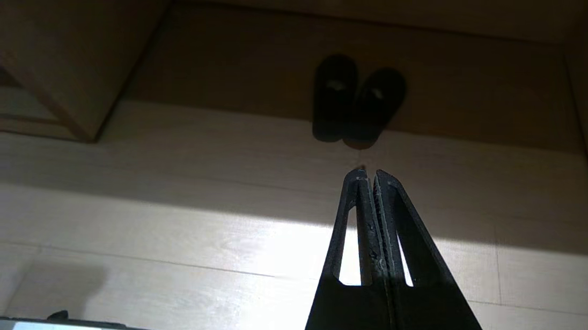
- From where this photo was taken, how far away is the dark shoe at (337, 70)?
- 88.3 cm
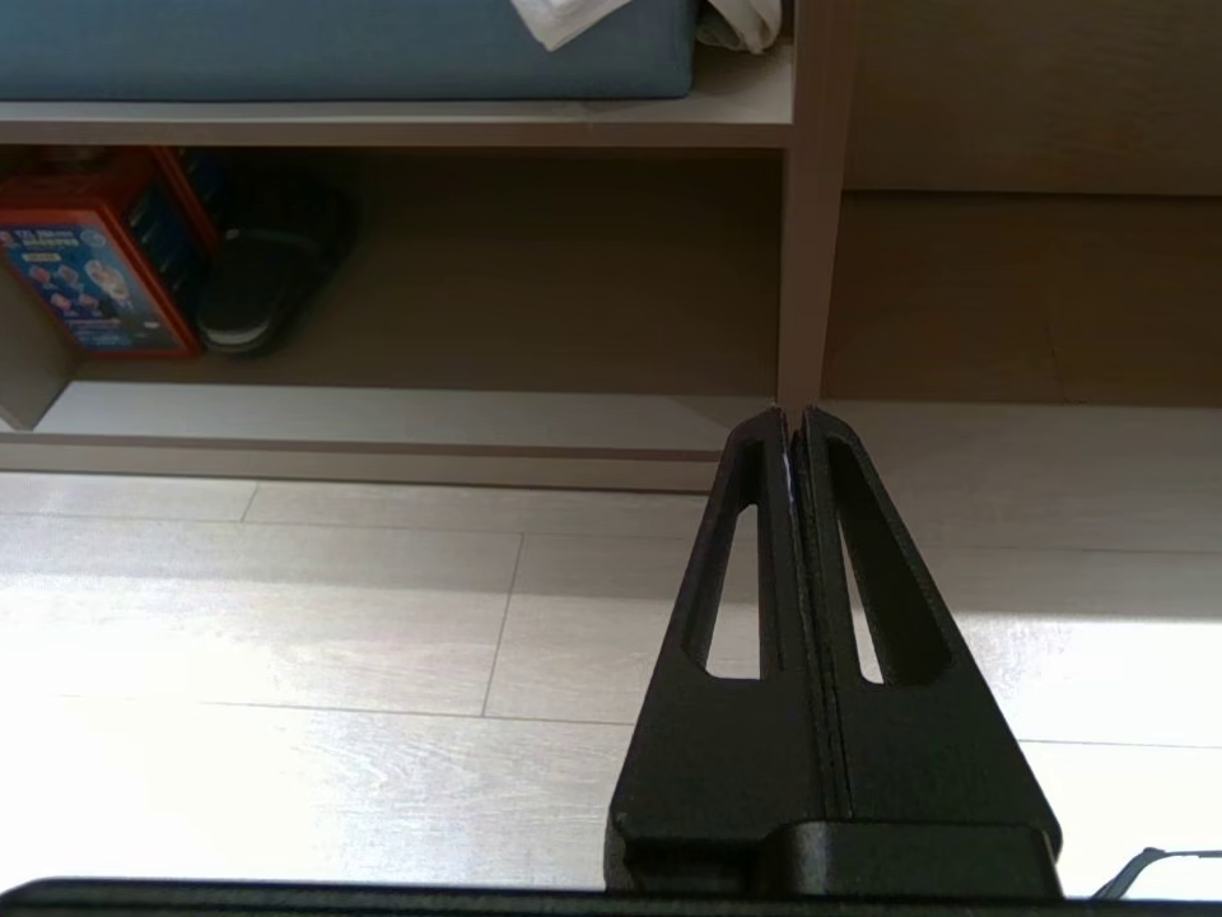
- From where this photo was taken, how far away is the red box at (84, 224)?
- 79.1 cm
